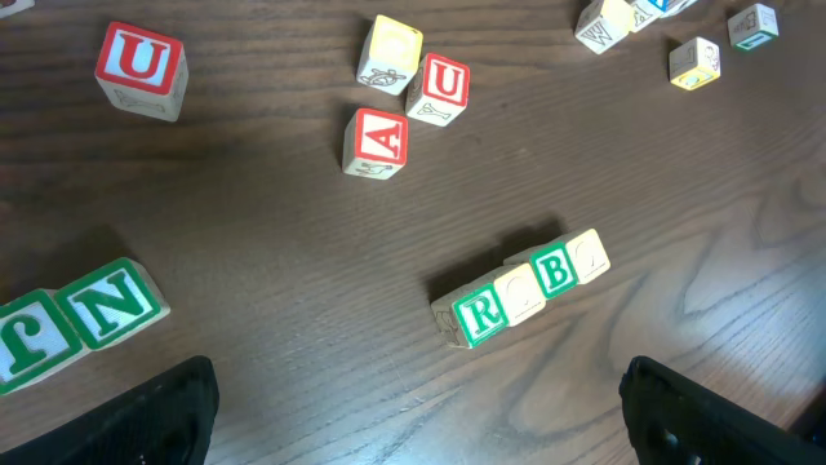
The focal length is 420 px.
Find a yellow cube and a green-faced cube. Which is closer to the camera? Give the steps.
Yellow cube: pixel (695, 58), depth ≈ 36.8 cm
Green-faced cube: pixel (112, 302), depth ≈ 17.4 cm
Compare the depths: 17.4 < 36.8
Closer: green-faced cube
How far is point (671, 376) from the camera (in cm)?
8.1
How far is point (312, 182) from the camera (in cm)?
24.6
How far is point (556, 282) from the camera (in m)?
0.265
